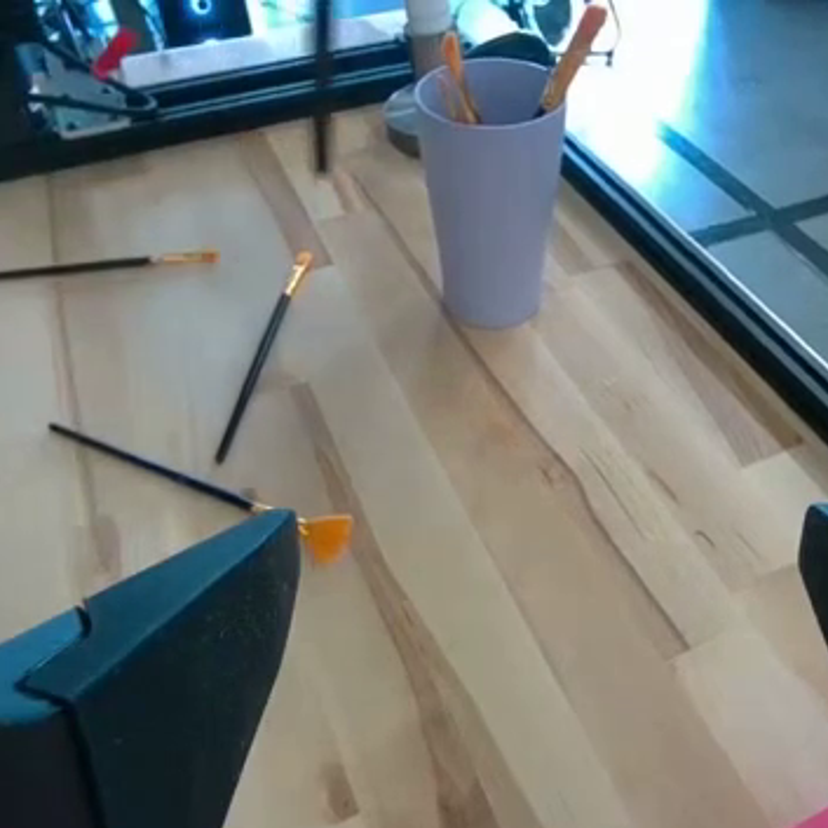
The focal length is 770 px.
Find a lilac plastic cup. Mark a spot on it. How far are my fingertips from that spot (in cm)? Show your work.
Where the fingertips would meet: at (571, 543), depth ≈ 10.9 cm
Lilac plastic cup: at (493, 160), depth ≈ 36.4 cm
Forward = object depth - fingertip depth = 36.4 - 10.9 = 25.5 cm
Right of the fingertips ≈ -1.2 cm
Down from the fingertips ≈ -13.9 cm
Total distance = √(forward² + right² + down²) = √(25.5² + (-1.2)² + (-13.9)²) = 29.1 cm
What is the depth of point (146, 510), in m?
0.364
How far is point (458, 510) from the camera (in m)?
0.364
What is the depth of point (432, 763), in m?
0.286
